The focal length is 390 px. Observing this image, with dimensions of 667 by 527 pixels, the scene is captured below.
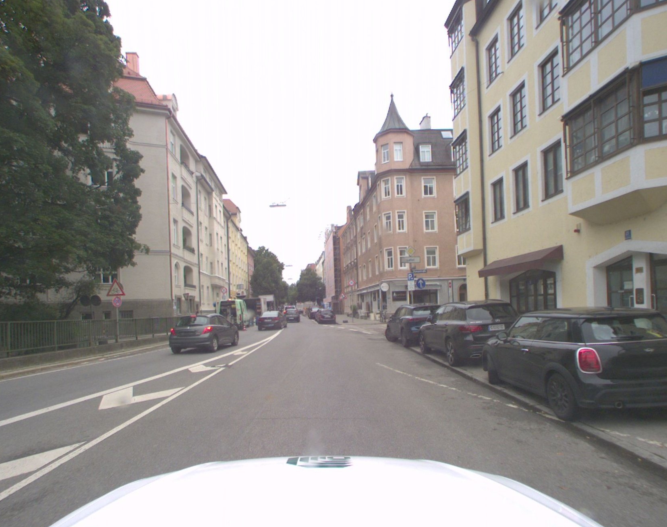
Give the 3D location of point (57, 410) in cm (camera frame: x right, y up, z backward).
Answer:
(-440, -231, -577)

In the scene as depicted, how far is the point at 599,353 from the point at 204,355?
38.1ft

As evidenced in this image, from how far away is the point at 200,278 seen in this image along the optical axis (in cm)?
4292

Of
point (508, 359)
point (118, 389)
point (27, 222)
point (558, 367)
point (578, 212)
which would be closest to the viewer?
point (558, 367)

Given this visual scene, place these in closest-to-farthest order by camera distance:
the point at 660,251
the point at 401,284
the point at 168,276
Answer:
the point at 660,251 → the point at 168,276 → the point at 401,284

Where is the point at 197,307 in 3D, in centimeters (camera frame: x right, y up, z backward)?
(-1460, -472, -4061)

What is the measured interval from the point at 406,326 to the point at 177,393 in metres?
9.75

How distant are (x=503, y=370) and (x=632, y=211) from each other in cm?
721

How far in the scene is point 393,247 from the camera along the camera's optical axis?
123 ft

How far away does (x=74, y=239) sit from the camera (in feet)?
51.9

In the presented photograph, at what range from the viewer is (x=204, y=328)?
1385 centimetres

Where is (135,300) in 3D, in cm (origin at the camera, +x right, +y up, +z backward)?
(-1593, -297, -3044)

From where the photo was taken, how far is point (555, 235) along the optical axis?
14.7 m

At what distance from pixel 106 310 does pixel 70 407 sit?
27.3 metres

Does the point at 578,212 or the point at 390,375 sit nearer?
the point at 390,375

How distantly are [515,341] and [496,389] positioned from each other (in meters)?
1.09

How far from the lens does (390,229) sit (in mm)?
42116

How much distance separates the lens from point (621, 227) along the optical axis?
11764 millimetres

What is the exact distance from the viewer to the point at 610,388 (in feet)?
15.5

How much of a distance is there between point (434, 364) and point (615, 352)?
5761 mm

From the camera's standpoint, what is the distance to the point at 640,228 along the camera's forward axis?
11122 mm

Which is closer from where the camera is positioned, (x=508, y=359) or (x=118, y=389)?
(x=508, y=359)

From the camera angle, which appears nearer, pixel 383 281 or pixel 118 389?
pixel 118 389
